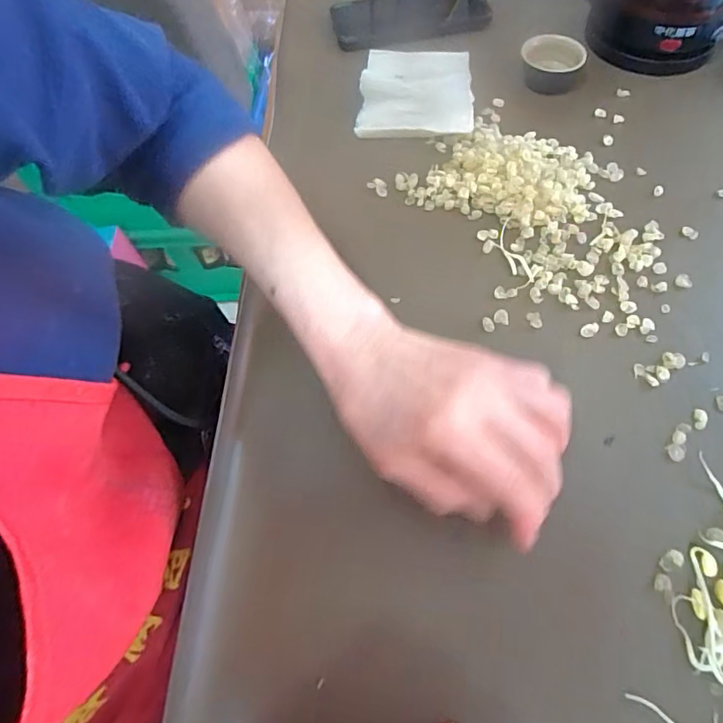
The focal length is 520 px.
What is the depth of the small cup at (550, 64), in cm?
49.2
